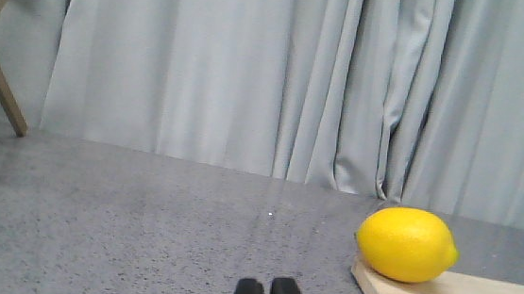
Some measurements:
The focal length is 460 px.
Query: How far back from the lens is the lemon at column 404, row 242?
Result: 403 millimeters
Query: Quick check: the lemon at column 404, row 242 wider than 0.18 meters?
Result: no
